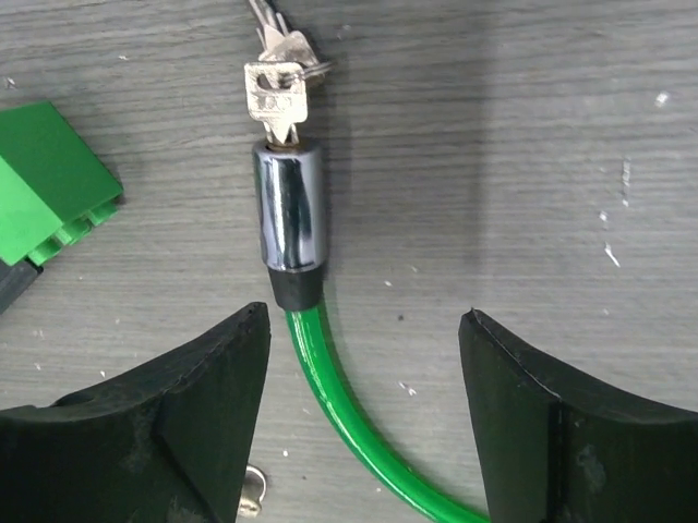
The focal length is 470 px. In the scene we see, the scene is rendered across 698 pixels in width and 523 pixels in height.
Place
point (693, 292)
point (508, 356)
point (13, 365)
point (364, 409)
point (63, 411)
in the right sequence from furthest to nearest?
point (13, 365) > point (364, 409) > point (693, 292) > point (508, 356) > point (63, 411)

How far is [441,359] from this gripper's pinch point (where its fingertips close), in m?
0.054

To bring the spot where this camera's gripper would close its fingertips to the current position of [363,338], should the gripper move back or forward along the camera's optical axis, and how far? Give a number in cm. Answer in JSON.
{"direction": "forward", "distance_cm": 3.9}

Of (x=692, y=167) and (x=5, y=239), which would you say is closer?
(x=692, y=167)

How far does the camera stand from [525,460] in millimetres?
83

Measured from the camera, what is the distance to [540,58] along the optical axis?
13.0 centimetres

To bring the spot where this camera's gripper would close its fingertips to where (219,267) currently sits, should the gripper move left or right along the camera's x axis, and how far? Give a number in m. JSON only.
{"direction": "left", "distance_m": 0.055}

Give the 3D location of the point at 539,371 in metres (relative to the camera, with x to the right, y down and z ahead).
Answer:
(0.037, 0.021, 0.090)

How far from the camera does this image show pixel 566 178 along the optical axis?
0.473ft

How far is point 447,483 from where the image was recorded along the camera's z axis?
0.720ft

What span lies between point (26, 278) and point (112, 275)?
29 millimetres

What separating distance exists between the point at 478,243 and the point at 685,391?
4.00 inches

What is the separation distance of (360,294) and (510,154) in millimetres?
74

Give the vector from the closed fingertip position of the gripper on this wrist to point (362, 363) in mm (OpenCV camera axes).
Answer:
(1, 25, 45)

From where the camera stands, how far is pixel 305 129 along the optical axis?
15.4cm

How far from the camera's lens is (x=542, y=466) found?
0.075 m

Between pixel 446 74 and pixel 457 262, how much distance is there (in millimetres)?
63

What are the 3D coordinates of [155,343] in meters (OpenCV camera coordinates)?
(-0.085, 0.036, 0.212)

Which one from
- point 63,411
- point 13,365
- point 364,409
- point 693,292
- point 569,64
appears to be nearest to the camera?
point 63,411

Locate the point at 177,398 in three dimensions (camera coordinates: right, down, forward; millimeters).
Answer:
(-29, 23, 81)

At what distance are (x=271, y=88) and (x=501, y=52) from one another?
0.066m

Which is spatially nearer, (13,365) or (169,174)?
(169,174)

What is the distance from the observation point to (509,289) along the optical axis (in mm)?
166

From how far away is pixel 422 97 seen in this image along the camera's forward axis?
142 millimetres

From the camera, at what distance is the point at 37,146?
155 millimetres

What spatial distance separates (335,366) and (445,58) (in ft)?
0.412

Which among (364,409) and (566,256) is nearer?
(566,256)
